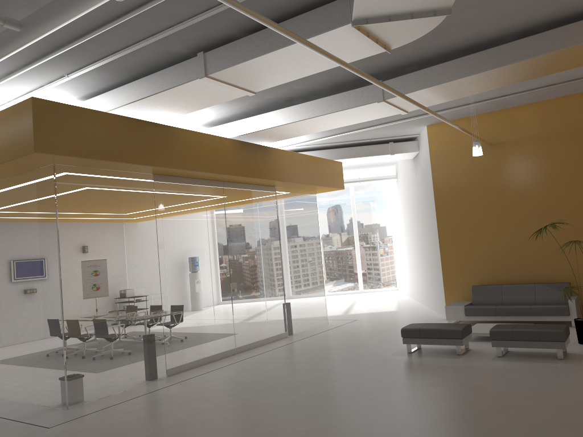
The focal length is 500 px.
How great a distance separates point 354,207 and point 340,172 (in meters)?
7.35

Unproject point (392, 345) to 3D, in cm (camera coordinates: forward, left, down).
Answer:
(901, -180, 227)

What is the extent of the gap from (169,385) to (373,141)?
323 inches

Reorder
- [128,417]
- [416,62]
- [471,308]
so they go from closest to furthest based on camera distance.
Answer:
[128,417], [416,62], [471,308]

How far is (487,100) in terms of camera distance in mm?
10033

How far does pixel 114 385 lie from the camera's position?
23.8 feet

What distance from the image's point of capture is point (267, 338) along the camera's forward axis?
406 inches

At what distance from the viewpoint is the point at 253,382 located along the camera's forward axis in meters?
7.24

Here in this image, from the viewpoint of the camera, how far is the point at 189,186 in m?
8.97

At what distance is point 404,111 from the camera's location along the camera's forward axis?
8467mm

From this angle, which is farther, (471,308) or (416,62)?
(471,308)

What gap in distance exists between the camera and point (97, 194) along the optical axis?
737 cm

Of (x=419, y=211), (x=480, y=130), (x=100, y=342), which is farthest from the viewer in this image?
(x=419, y=211)

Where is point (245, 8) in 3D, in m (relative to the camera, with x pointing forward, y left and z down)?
(4.05, 0.37, -1.69)

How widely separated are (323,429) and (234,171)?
5305mm

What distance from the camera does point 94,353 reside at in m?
7.06

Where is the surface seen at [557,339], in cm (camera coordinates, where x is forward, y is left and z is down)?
(701, -370, 168)

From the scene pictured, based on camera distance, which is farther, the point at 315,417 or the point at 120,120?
the point at 120,120

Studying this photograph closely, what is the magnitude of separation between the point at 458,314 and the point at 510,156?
3.57 meters

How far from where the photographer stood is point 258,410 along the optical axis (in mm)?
5910

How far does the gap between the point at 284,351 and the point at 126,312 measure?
3101mm

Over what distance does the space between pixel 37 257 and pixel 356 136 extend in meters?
7.84
